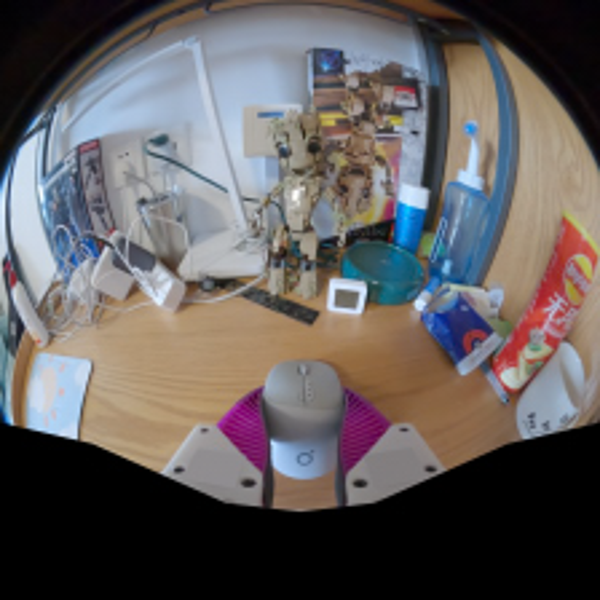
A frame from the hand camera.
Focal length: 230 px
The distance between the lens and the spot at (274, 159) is 13.3 inches.
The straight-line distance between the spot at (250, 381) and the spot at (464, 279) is 12.8 inches.
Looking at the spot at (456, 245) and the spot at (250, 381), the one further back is the spot at (456, 245).
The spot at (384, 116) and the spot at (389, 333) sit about 12.3 inches from each other.
